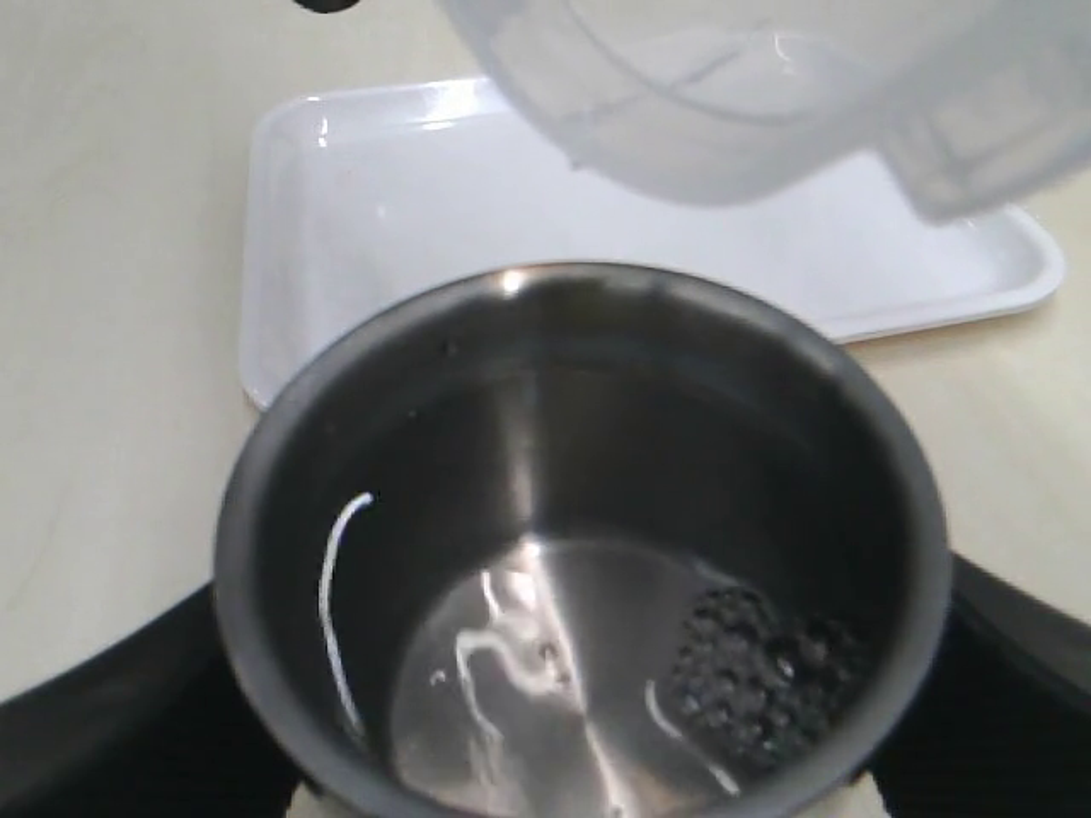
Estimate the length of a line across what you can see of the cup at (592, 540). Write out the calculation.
Real span ≈ 7.1 cm
Edge pixels: (217, 540), (946, 540)
Apparent span = 946 − 217 = 729 px
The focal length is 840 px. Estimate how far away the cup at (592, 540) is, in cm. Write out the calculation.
Depth = focal length × real span / apparent span = 840 × 7.1 / 729 = 8.2 cm
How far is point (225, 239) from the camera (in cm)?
30.8
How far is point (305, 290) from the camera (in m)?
0.283
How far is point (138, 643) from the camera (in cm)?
8.0
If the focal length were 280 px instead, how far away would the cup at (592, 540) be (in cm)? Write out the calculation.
Depth = focal length × real span / apparent span = 280 × 7.1 / 729 = 2.7 cm
